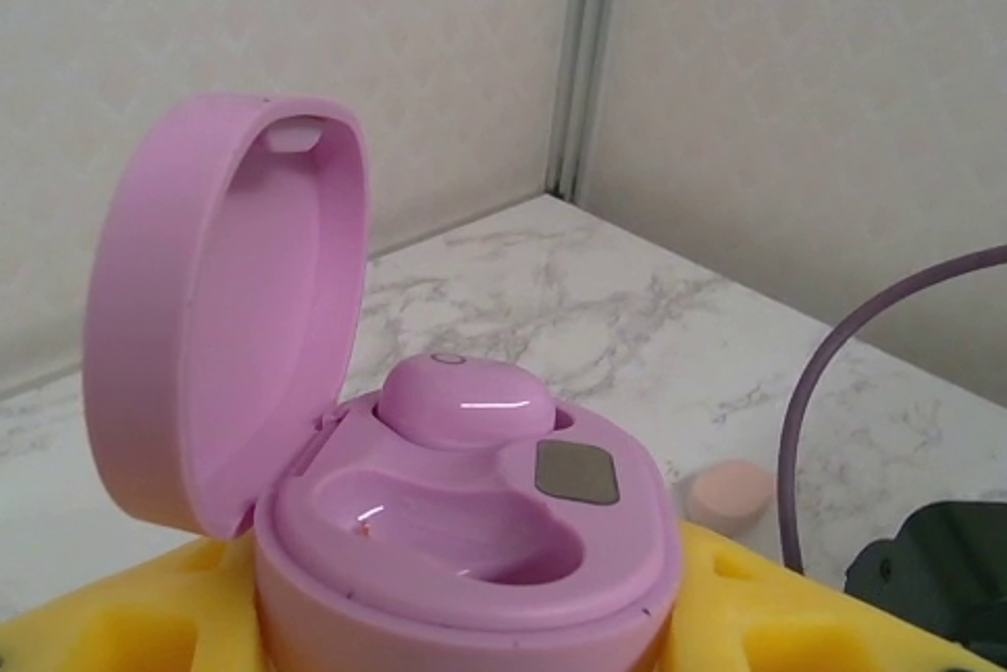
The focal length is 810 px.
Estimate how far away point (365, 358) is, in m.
0.637
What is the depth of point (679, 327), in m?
0.705
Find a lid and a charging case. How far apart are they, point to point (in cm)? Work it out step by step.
Lid: pixel (229, 259), depth ≈ 9.3 cm
Charging case: pixel (467, 602), depth ≈ 6.4 cm
Difference across the image ≈ 4.0 cm
Depth difference = 9.3 − 6.4 = 2.9 cm
Total distance = √(difference across the image² + depth difference²) = √(4.0² + 2.9²) = 4.9 cm
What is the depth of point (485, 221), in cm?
85.1
